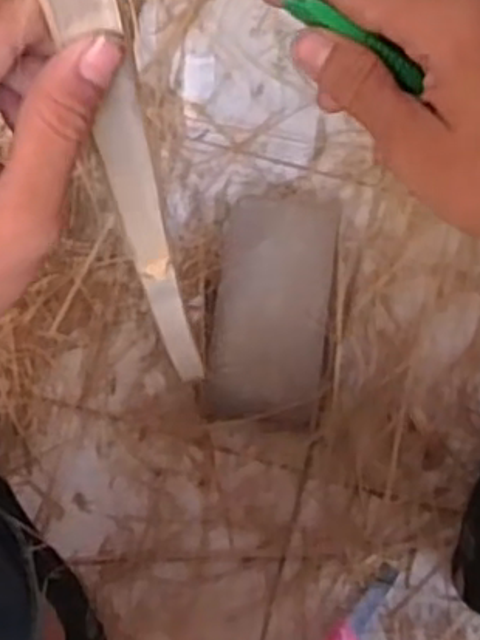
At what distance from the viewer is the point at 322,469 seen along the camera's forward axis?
0.890 m

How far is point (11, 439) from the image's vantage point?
0.903 metres

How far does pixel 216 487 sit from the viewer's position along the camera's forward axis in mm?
902

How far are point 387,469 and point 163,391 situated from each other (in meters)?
0.226

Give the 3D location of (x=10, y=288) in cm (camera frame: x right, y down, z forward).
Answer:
(-7.4, -1.0, 29.9)

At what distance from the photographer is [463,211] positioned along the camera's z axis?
1.097ft

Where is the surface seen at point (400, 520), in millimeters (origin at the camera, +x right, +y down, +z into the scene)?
(148, 185, 873)

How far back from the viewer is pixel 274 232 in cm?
85.5

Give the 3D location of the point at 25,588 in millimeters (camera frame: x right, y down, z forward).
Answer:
(-156, 194, 689)

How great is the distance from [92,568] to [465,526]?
34.5cm

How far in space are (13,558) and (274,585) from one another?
27.9 cm

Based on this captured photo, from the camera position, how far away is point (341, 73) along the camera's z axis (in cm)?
34.8

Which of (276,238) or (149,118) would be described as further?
(149,118)

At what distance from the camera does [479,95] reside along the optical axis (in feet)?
1.061

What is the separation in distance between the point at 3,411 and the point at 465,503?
445 mm

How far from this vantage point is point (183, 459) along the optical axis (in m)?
0.899

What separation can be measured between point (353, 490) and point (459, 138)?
0.599 m

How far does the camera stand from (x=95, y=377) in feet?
3.014

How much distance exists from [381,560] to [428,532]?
50 millimetres
